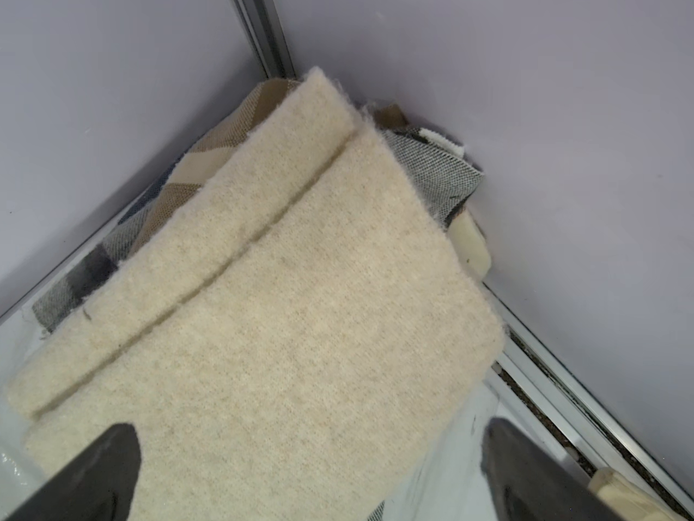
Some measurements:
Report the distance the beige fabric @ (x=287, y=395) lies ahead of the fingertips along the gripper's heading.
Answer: Ignoring sideways offset, the beige fabric @ (x=287, y=395) is ahead of the fingertips along the gripper's axis by 9 centimetres.
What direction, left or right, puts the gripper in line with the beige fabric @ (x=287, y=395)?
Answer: The side of the gripper that the beige fabric @ (x=287, y=395) is on is the left.
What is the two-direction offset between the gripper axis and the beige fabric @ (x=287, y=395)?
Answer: The sideways and vertical offset from the gripper's axis to the beige fabric @ (x=287, y=395) is 1 centimetre left and 9 centimetres down.
